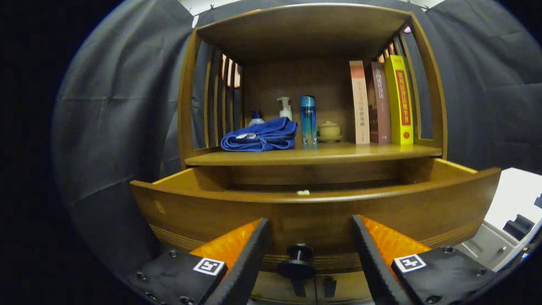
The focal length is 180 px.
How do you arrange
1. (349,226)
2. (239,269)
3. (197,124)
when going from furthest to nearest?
(197,124) → (349,226) → (239,269)

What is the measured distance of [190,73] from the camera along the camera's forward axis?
1.253 feet

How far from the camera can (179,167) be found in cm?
102.3

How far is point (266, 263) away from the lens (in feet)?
0.577

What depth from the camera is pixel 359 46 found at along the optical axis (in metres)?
0.463

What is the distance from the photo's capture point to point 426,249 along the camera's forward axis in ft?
0.191

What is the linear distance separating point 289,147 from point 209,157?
0.200 m

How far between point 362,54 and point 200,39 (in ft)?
1.870

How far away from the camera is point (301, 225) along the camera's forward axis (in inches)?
6.21

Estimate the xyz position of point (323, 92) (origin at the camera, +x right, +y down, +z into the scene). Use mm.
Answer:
(195, -263, 632)

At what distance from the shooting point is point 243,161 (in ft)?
1.132

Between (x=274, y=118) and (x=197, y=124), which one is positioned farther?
(x=197, y=124)

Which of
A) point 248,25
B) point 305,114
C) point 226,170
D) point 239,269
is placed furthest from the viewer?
point 305,114

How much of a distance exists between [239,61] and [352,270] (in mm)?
782

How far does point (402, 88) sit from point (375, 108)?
0.112 meters

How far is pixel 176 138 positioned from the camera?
1028 millimetres

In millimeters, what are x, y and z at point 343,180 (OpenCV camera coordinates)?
(202, 94, 475)

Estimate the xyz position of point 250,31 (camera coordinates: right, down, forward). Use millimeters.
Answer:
(-83, -393, 404)

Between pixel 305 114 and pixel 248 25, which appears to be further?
pixel 305 114

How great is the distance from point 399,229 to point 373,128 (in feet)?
1.357

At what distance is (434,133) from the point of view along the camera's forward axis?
24.8cm

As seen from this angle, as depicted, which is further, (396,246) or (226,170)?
(226,170)

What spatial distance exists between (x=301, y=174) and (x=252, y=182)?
0.158m
